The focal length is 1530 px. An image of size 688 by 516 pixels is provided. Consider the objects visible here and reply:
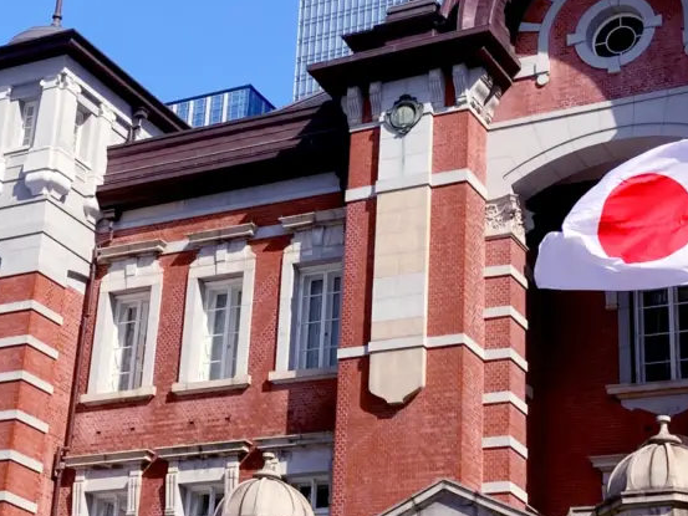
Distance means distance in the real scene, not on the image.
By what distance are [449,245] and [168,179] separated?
5.88 meters

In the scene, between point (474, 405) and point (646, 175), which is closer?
point (646, 175)

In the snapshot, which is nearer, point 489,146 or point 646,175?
point 646,175

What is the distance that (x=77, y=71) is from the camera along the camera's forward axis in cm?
2573

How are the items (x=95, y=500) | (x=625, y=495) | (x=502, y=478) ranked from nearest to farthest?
(x=625, y=495) → (x=502, y=478) → (x=95, y=500)

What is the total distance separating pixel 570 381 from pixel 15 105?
10.7 metres

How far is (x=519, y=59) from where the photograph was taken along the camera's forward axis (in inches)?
880

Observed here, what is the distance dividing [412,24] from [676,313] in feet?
18.4

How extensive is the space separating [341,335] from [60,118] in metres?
6.97

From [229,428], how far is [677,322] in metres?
6.71

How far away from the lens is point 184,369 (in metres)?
23.5

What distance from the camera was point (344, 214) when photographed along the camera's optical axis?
23.1 meters

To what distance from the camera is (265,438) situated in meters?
22.2

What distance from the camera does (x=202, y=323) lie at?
2399 centimetres

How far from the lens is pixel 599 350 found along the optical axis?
21139mm

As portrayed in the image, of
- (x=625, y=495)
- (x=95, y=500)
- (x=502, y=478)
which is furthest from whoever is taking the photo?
(x=95, y=500)

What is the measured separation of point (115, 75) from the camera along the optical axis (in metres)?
26.4

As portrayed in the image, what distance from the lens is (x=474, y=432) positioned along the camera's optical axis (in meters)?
20.0

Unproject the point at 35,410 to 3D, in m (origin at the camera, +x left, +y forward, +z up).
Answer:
(4.80, 23.69, -2.38)

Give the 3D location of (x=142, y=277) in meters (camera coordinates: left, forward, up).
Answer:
(3.27, 24.72, -0.32)

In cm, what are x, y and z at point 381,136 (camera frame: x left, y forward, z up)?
(-54, 2208, 176)

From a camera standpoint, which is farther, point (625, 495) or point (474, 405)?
point (474, 405)

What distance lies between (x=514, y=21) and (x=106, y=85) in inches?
301
